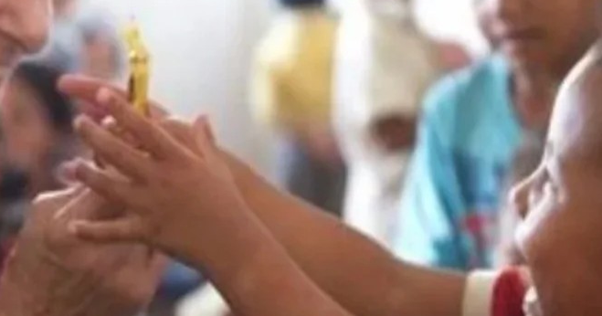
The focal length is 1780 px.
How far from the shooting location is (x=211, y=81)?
4.98 metres

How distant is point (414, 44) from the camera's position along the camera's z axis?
338 cm

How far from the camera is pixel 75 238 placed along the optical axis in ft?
4.14

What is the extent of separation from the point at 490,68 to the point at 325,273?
94 cm

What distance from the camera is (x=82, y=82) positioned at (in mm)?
1235

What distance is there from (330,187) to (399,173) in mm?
985

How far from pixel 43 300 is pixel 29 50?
0.65ft

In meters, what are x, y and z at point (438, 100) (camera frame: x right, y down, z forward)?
(0.18, -0.07, 2.30)

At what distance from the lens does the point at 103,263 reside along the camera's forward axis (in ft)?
4.29

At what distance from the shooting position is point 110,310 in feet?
4.41

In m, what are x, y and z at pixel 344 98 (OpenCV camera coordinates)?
(0.08, -0.11, 3.38)

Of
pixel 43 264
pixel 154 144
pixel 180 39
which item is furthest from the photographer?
pixel 180 39

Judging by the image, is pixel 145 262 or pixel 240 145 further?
pixel 240 145

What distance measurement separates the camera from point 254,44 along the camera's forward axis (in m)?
5.05

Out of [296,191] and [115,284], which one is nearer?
[115,284]

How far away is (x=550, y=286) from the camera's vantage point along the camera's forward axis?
116cm

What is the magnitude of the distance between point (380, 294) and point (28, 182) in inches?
51.6

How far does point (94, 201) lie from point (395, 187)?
195 centimetres

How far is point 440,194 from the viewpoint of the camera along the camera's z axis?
2271 mm

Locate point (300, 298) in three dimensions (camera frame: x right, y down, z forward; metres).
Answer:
(0.00, 0.09, 1.10)

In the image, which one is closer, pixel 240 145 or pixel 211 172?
pixel 211 172

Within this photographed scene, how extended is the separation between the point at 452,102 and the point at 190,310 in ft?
4.69

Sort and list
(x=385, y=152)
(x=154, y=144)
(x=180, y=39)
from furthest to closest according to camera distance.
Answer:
(x=180, y=39) > (x=385, y=152) > (x=154, y=144)
